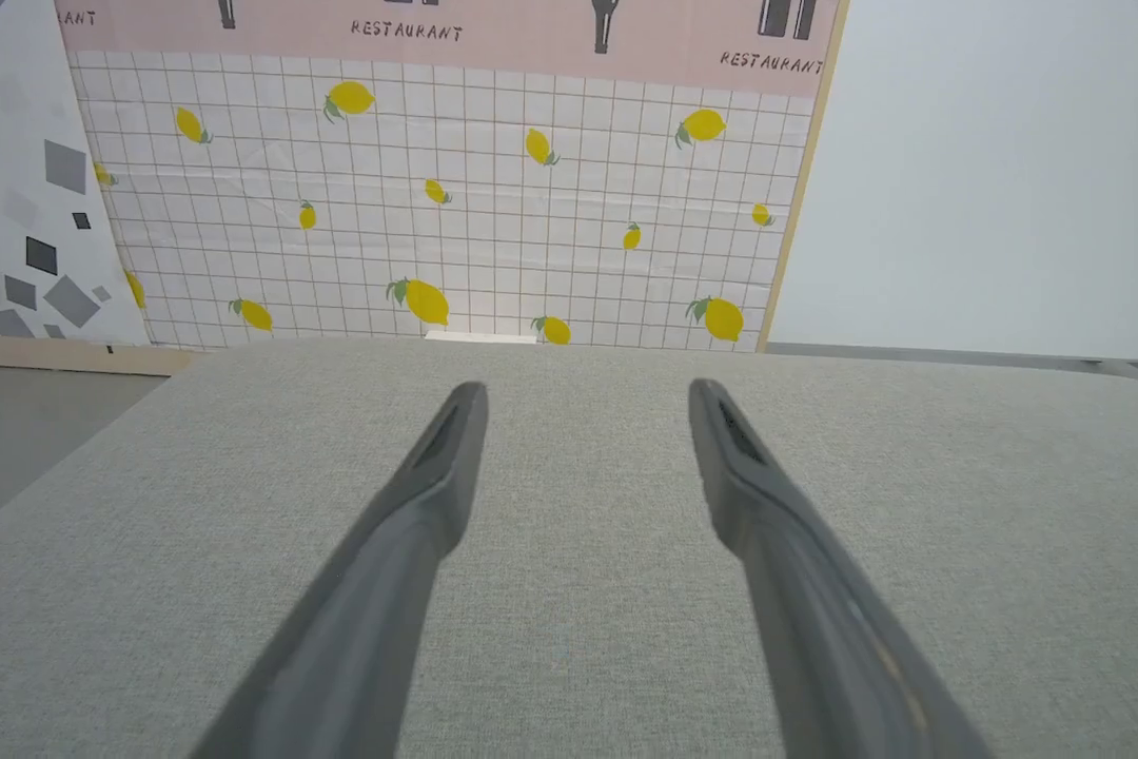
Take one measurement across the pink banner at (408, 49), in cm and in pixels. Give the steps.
Real size ≈ 123.0 cm
Opposite edges: (70, 49), (825, 49)
Size in the image = 825 - 70 = 755 px
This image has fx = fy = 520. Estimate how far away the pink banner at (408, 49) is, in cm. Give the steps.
Distance from the camera = focal length * real size / size in the image = 520 * 123.0 / 755 = 84.7 cm
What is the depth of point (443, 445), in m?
0.090
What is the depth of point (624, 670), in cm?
22.0
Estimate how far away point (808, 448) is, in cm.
36.0
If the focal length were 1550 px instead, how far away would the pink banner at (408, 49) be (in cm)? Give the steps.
Distance from the camera = focal length * real size / size in the image = 1550 * 123.0 / 755 = 252.5 cm
